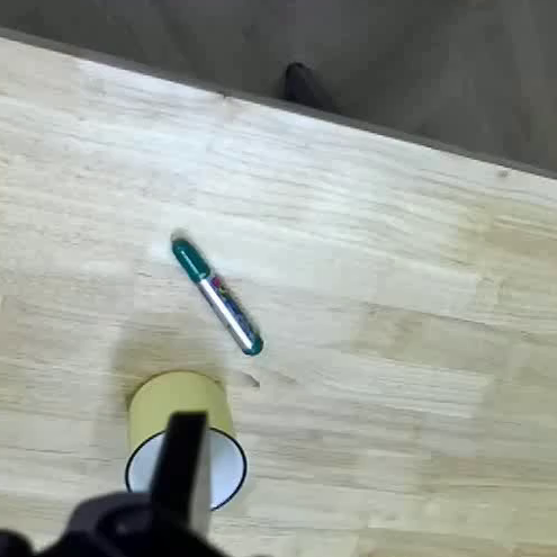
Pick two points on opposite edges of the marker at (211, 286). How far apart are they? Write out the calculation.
Actual size ~ 12.1 cm
Endpoints: (175, 235), (259, 352)
Size in pixels = sqrt((259 - 175)**2 + (352 - 235)**2) = 144 px
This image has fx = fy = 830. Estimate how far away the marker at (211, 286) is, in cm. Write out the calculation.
Depth = focal length * actual size / size in pixels = 830 * 12.1 / 144 = 69.7 cm
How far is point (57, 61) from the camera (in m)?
0.548
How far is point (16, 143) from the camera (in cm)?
57.3
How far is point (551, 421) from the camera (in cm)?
81.5
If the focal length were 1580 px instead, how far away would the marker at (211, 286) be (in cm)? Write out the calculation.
Depth = focal length * actual size / size in pixels = 1580 * 12.1 / 144 = 132.8 cm
